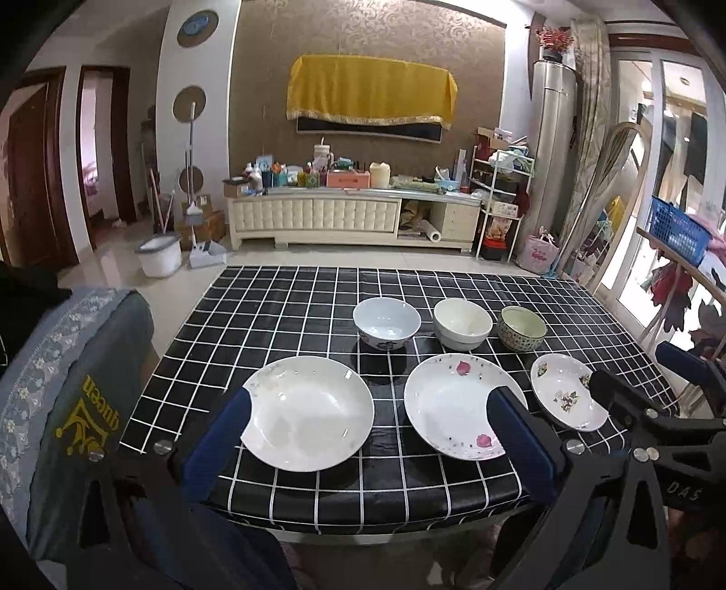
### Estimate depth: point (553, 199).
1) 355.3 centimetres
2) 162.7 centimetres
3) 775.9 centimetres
2)

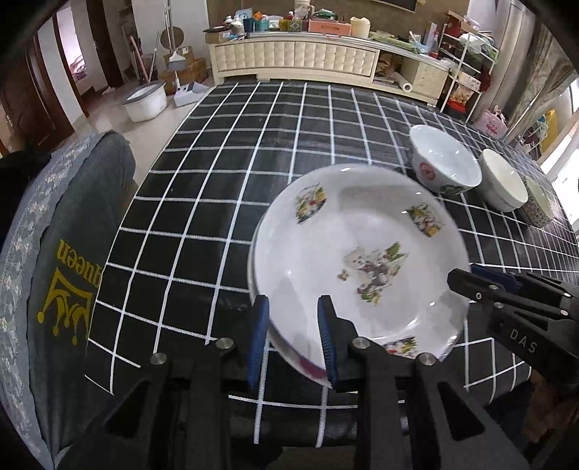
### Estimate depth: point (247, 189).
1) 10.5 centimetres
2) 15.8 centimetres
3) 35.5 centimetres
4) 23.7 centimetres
4)

